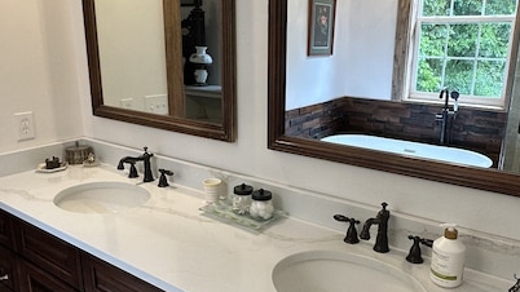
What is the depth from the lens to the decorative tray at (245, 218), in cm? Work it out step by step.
Opposite edges: (200, 208), (277, 221)
Actual size across the view ≈ 28.0 cm
Size in pixels = √((277 − 200)² + (221 − 208)²) = 78 px
Focal length ≈ 440 px
Distance from the camera = focal length × actual size / size in pixels = 440 × 28.0 / 78 = 157.9 cm
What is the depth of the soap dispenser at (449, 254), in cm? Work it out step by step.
Opposite edges: (451, 227), (445, 288)
Actual size across the view ≈ 16.2 cm
Size in pixels = √((451 − 445)² + (288 − 227)²) = 61 px
Distance from the camera = focal length × actual size / size in pixels = 440 × 16.2 / 61 = 116.9 cm
